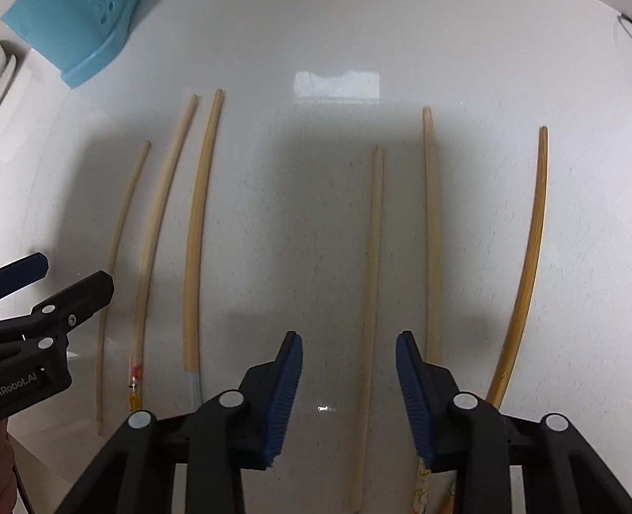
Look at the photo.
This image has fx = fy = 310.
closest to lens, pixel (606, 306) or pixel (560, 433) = pixel (560, 433)
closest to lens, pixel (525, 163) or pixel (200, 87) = pixel (525, 163)
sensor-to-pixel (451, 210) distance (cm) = 14
